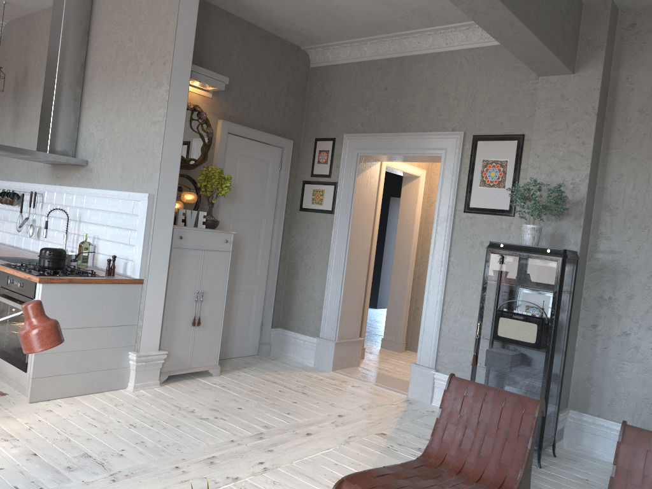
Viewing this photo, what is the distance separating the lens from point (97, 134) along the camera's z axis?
4928 mm

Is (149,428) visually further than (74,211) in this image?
No

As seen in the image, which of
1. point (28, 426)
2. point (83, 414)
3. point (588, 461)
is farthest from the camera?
point (588, 461)

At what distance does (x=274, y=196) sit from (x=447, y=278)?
2.06 meters

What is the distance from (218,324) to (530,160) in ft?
9.69

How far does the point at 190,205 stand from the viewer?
511 centimetres

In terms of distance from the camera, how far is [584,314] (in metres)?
4.23

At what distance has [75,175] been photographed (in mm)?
5134

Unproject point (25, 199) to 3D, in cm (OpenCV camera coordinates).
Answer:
(-326, -45, 566)

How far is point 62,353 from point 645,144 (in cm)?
438

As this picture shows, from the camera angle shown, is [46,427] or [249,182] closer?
[46,427]

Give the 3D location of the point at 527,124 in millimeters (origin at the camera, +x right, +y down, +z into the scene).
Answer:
(1442, -977, 4591)

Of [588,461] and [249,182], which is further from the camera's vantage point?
[249,182]

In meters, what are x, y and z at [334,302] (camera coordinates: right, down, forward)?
(-0.16, 0.59, 5.69)

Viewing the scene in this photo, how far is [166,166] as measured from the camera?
436cm

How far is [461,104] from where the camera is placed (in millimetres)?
4975

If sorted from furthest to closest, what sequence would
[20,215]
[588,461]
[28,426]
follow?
[20,215]
[588,461]
[28,426]

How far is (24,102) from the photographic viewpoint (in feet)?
19.4

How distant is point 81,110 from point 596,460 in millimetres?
5160

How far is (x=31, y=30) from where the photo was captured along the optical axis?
591cm

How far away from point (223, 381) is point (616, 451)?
333 centimetres

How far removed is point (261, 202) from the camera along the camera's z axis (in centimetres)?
576

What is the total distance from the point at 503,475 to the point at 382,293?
338 inches
